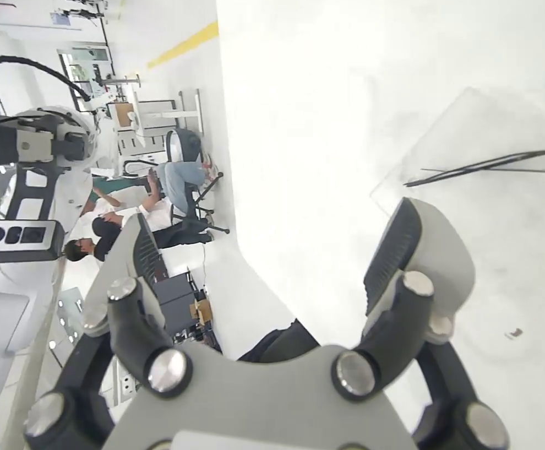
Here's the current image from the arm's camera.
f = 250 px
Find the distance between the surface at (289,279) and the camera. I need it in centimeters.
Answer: 41.7cm
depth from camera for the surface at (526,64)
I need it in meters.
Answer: 0.129m
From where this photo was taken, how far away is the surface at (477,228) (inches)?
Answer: 6.8in
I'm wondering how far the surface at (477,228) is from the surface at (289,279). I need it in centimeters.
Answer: 28.2cm
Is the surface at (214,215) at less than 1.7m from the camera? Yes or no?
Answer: No
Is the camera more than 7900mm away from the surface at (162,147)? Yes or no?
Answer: No
